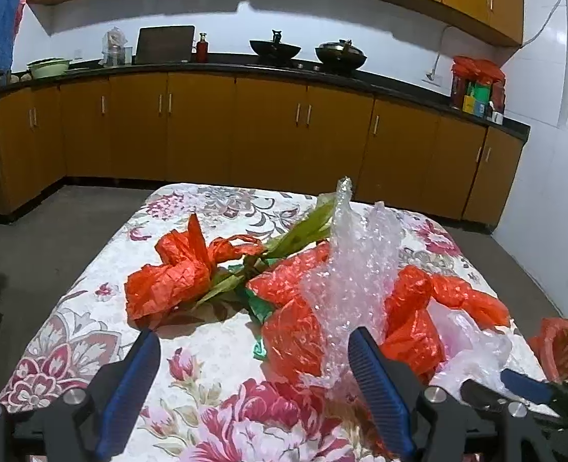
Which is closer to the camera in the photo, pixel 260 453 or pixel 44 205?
pixel 260 453

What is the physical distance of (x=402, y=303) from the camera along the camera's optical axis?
0.645 ft

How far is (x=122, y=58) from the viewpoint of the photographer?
172.6 cm

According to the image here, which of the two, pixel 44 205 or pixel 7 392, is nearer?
pixel 7 392

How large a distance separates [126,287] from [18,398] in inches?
5.61

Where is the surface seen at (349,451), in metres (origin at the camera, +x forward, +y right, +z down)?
(0.178, 0.051, 0.154)

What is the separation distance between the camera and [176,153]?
5.537ft

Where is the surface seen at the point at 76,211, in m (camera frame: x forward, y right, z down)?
(1.466, -1.148, -0.130)

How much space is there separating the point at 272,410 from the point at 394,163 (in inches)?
69.47

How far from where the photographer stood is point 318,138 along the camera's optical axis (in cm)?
168.0

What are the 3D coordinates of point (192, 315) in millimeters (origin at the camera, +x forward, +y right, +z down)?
(280, -86, 80)

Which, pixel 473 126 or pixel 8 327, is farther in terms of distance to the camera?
pixel 473 126

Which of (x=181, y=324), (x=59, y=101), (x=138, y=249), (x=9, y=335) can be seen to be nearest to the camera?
(x=181, y=324)

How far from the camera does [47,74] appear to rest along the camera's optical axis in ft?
5.09

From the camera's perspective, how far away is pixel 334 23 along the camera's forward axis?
1831 millimetres

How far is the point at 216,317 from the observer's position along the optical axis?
284 mm

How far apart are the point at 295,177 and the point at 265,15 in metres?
1.21

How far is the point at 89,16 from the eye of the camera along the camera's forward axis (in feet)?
5.42

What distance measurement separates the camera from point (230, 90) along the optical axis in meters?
1.54

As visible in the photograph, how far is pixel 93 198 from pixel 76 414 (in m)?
1.93

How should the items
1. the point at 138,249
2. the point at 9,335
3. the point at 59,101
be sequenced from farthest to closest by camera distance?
the point at 59,101 → the point at 9,335 → the point at 138,249

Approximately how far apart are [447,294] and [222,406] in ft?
0.87

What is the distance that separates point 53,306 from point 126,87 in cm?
126.5
